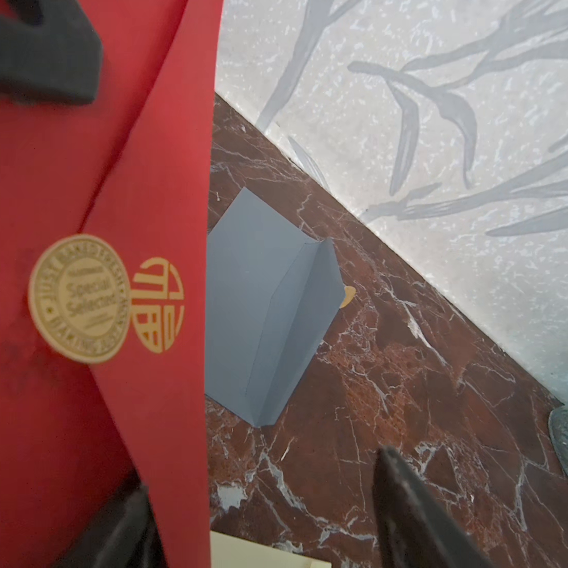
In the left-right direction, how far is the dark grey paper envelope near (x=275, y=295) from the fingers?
right: 0.004 m
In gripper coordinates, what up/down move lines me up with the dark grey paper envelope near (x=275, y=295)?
down: 0.091 m
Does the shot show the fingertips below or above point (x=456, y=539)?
above
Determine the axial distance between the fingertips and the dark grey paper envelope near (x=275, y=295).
approximately 0.229 m
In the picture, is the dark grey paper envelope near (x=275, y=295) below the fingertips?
no
